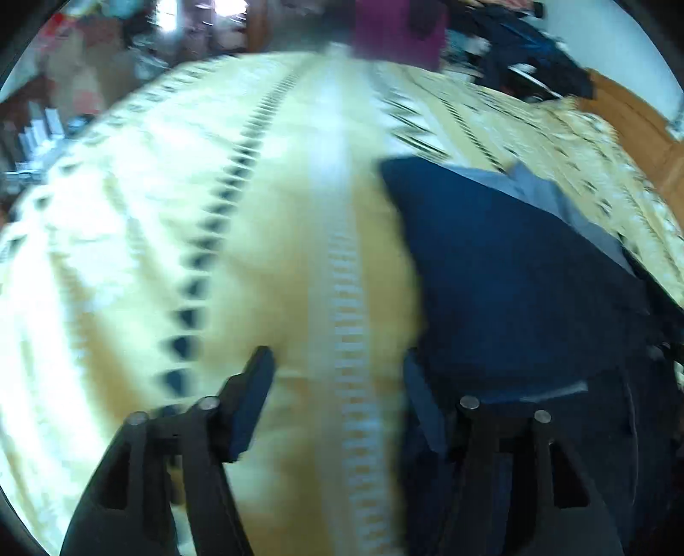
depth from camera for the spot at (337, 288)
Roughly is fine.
6 inches
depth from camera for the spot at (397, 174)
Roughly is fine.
8 inches
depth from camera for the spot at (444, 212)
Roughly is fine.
7 inches
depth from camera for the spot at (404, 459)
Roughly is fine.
4 inches
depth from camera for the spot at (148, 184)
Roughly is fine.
7 inches
